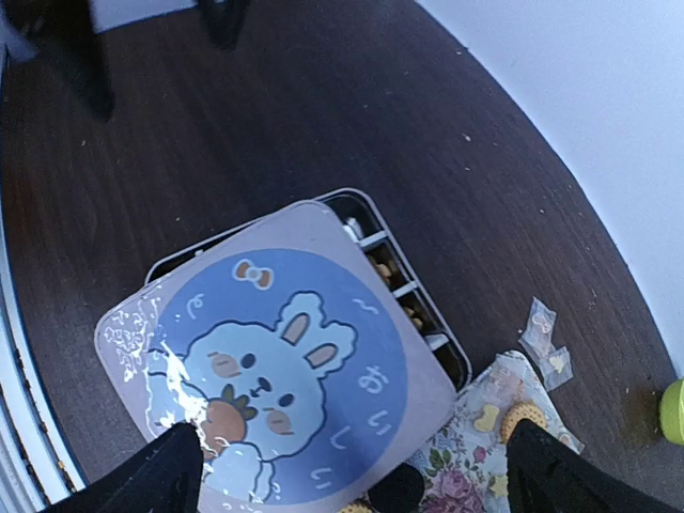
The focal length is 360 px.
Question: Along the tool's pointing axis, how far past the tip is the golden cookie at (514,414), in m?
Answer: Roughly 0.144 meters ahead of the tips.

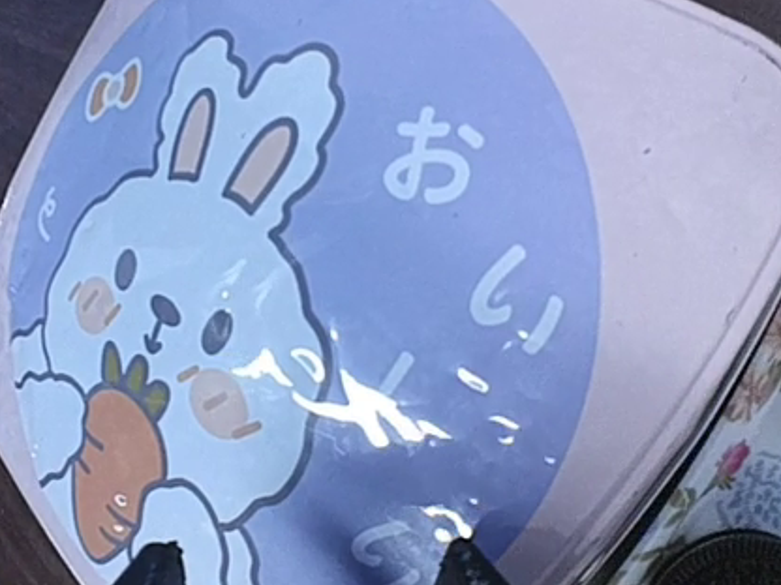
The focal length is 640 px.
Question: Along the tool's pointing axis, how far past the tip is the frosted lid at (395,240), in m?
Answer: Roughly 0.033 meters ahead of the tips.

